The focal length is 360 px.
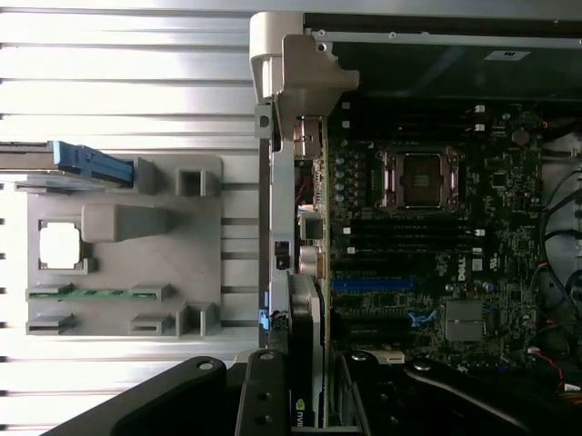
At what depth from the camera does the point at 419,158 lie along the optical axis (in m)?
0.40

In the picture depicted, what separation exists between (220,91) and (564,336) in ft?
1.57

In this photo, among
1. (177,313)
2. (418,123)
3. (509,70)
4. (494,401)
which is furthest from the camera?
(418,123)

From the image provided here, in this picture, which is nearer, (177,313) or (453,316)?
(177,313)

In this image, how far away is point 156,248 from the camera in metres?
0.41

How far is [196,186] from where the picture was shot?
1.274ft

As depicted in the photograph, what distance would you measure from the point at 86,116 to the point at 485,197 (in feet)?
1.53

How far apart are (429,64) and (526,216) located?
0.22 metres

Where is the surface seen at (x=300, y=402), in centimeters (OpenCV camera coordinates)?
(0.4, 6.7, 13.1)

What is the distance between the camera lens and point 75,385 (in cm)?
41.3

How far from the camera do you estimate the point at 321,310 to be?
140 millimetres

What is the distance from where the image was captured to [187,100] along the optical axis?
411mm

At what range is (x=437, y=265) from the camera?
15.90 inches

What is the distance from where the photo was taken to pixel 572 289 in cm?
42.3

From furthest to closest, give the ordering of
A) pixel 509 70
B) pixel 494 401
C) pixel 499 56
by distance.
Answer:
pixel 509 70, pixel 499 56, pixel 494 401

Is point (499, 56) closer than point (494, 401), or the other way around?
point (494, 401)

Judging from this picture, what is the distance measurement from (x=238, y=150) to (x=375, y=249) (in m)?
0.19

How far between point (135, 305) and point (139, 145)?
184mm

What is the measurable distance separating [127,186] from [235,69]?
0.591ft

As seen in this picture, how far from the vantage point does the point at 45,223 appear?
15.37 inches

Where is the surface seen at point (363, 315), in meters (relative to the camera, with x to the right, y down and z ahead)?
(0.082, 0.105, 0.402)

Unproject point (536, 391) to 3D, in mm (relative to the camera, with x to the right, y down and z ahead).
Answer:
(266, 184, 383)

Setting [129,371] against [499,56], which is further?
[129,371]
